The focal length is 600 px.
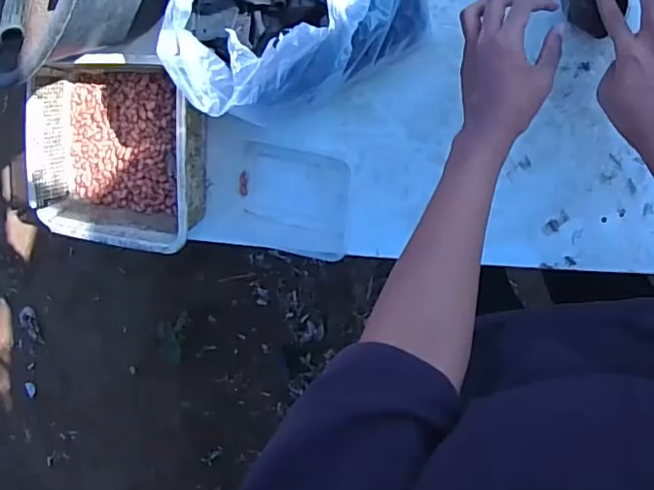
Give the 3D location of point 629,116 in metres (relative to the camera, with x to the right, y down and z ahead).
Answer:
(0.232, -0.102, 0.417)

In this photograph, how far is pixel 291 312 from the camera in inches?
60.19

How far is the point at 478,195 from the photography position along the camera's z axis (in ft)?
1.439

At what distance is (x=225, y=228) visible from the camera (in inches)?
27.79

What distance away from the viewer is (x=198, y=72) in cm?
49.8

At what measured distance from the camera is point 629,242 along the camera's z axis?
56.7 centimetres

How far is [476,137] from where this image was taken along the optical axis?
1.483 feet

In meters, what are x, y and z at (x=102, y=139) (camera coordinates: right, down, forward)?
(-0.310, -0.128, 0.756)

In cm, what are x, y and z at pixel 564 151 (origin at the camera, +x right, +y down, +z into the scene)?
(23.9, -9.5, 56.6)

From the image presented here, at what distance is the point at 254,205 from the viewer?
0.717 meters

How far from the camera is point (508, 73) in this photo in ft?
1.474

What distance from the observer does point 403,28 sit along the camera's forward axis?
0.537 metres
